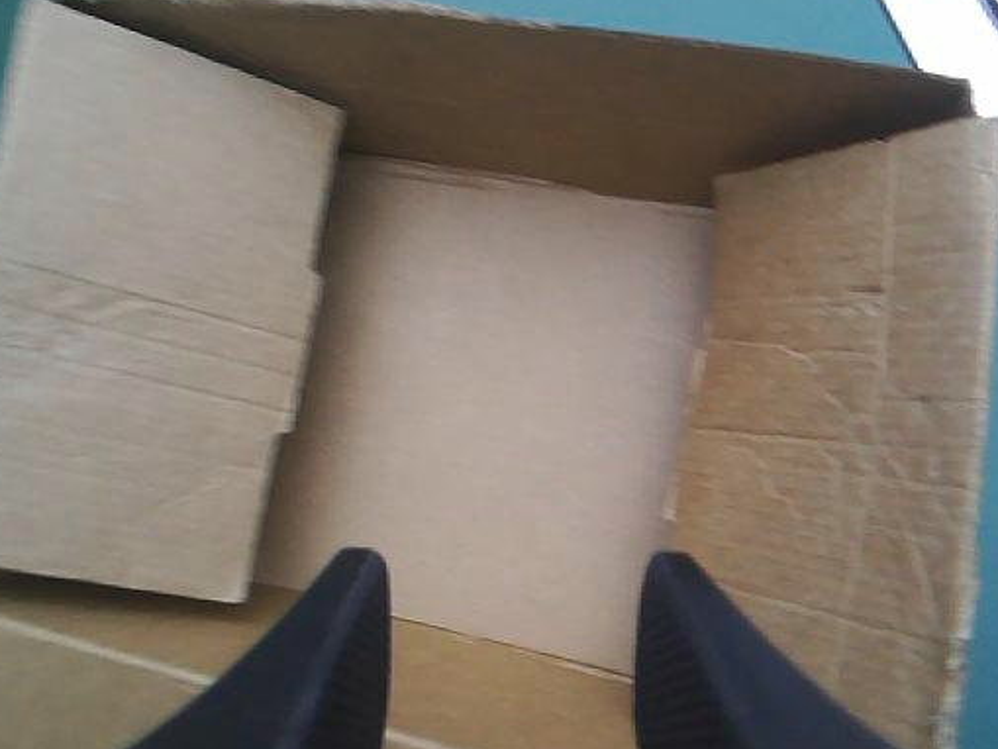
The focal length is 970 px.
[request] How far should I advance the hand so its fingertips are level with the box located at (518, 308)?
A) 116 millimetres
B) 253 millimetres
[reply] B
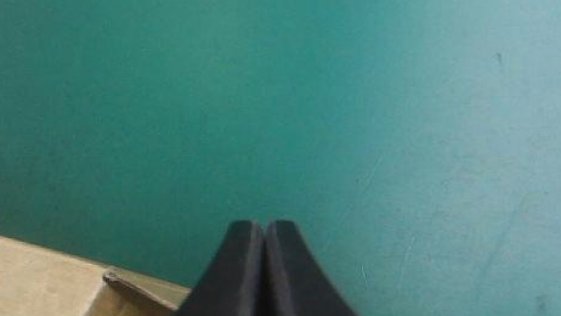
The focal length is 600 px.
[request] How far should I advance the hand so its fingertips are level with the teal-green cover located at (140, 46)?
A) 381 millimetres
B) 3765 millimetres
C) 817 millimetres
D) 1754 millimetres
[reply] A
